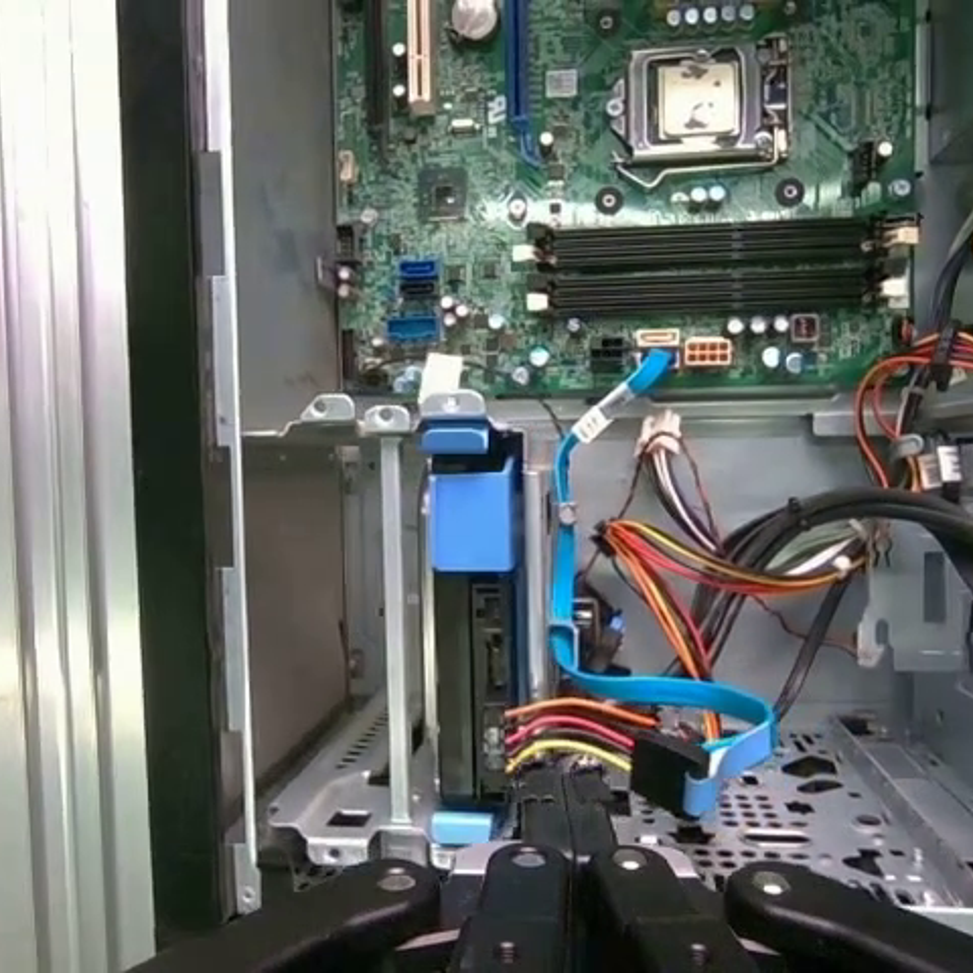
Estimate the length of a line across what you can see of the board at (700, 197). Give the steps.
True span ≈ 24.7 cm
Edge pixels: (337, 197), (913, 197)
Span in the image = 913 − 337 = 576 px
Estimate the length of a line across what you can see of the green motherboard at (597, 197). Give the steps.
True span ≈ 24.7 cm
Edge pixels: (337, 197), (913, 197)
Span in the image = 913 − 337 = 576 px
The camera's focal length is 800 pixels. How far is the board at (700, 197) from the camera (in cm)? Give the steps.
Distance from the camera = focal length × true span / span in the image = 800 × 24.7 / 576 = 34.3 cm
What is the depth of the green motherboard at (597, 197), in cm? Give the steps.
Distance from the camera = focal length × true span / span in the image = 800 × 24.7 / 576 = 34.3 cm
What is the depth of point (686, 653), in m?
0.30
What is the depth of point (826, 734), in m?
0.35
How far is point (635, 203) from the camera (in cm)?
34.5
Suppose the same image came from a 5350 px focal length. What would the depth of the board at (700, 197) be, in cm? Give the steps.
Distance from the camera = focal length × true span / span in the image = 5350 × 24.7 / 576 = 229.4 cm
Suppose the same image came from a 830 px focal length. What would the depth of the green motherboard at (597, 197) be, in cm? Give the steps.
Distance from the camera = focal length × true span / span in the image = 830 × 24.7 / 576 = 35.6 cm
